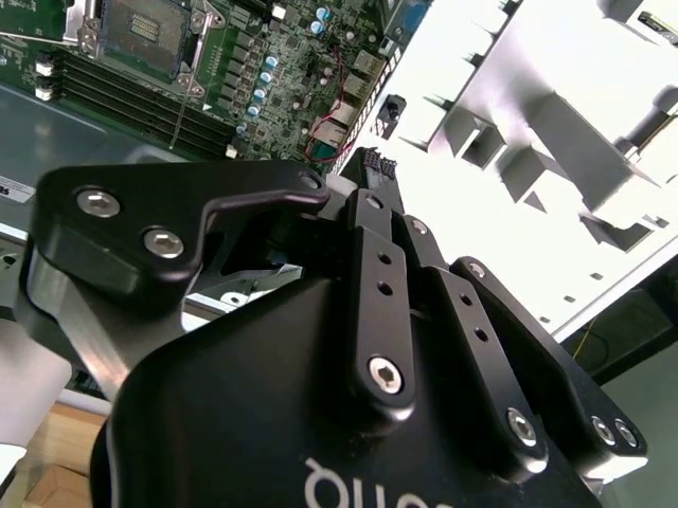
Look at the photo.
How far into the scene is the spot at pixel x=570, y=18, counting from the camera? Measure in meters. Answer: I'd estimate 0.297 m.
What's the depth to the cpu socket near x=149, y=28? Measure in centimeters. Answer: Roughly 30.0 cm.
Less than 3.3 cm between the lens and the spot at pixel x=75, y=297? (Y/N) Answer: N
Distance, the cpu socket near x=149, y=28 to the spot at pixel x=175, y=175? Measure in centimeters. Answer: Estimated: 27.4 cm.
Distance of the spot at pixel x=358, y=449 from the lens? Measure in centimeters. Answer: Somewhere near 6.4 cm.
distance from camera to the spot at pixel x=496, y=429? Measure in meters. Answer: I'd estimate 0.071 m.
